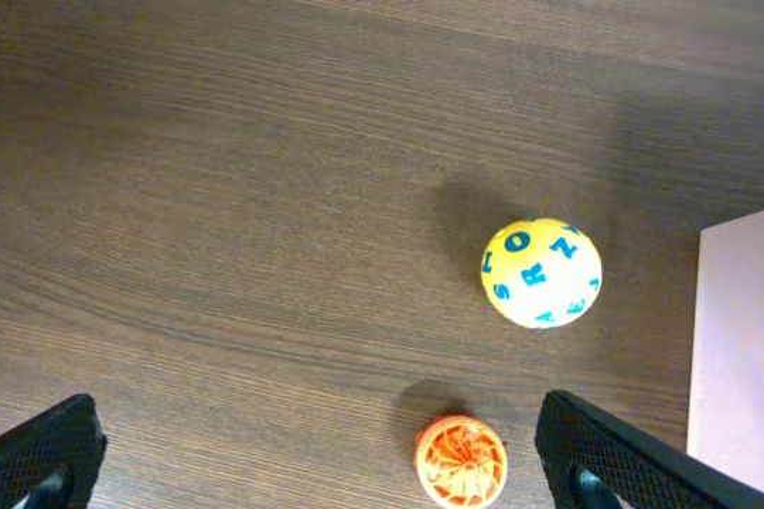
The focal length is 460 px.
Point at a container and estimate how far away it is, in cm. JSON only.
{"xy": [740, 354], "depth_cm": 25.9}
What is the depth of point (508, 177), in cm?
32.7
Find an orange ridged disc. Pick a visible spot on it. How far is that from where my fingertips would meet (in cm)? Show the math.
Where the fingertips would meet: pixel (319, 417), depth: about 9.5 cm
Orange ridged disc: pixel (463, 463), depth: about 26.2 cm
Ahead = object depth - fingertip depth = 26.2 - 9.5 = 16.7 cm
Right of the fingertips: about 8.1 cm
Down from the fingertips: about 8.5 cm
Total distance = sqrt(ahead^2 + right^2 + down^2) = sqrt(16.7^2 + 8.1^2 + 8.5^2) = 20.4 cm
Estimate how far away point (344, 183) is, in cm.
32.9
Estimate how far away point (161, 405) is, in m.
0.299
